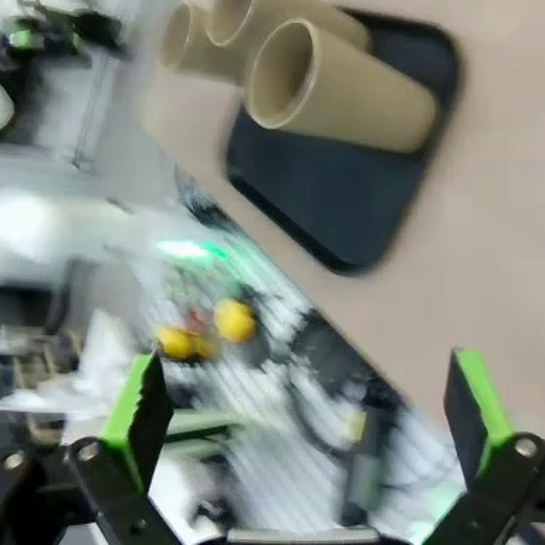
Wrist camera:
Width of the cup located at [314, 84] please. I need it in centimetres.
Answer: about 7.5cm
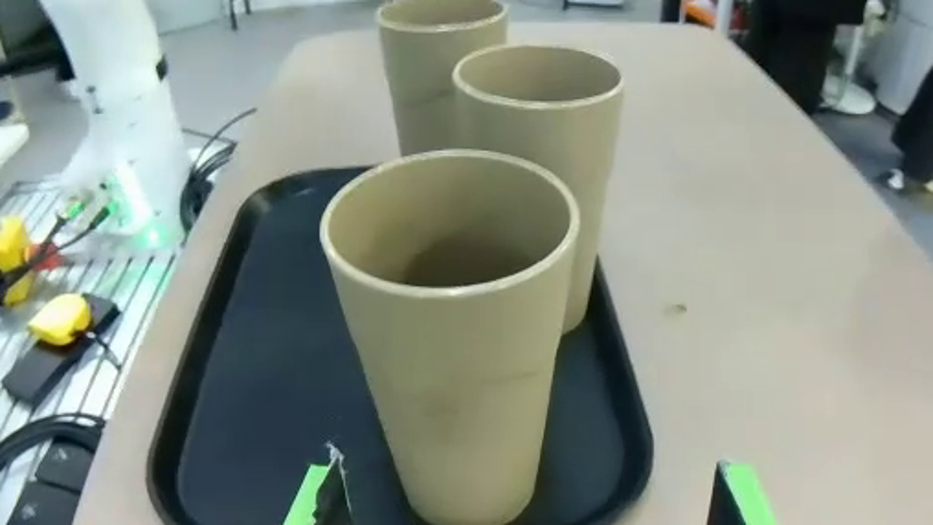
Width of the tray cup located at [447, 245] please. I need it in centimetres.
Answer: about 7.4cm
